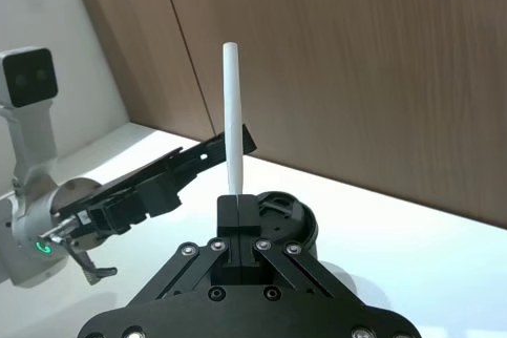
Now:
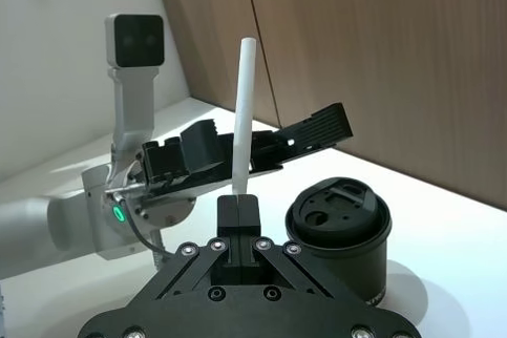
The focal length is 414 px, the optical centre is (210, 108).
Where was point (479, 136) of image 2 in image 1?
[388, 141]
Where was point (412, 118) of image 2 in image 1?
[332, 128]
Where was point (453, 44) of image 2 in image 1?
[358, 62]
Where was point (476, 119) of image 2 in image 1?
[384, 125]
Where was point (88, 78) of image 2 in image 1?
hidden
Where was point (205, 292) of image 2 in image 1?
on the gripper
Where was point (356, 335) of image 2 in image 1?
on the gripper
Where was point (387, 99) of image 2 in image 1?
[310, 113]
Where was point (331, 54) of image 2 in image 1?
[257, 75]
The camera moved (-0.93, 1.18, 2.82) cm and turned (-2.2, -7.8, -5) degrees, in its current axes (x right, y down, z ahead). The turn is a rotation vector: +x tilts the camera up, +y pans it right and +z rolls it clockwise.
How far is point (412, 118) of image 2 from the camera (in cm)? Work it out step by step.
In image 1: (332, 128)
Lens distortion: small
Corrected for the turn = (332, 128) rotated by (2.2, 7.8, 5) degrees = (394, 126)
Shift in x = 394 - 412 = -18 px
Pixels from centre = 394 - 210 = 184 px
Depth = (focal length · move right - pixels from centre · move ahead) / shift = (414 · (-0.93) - 184 · 2.82) / (-18) = (-385.02 - 518.88) / (-18) = -903.9 / (-18) = 50.2 cm
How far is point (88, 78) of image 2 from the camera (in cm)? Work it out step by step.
In image 1: hidden, so can't triangulate
Estimated depth ≈ 92.8 cm
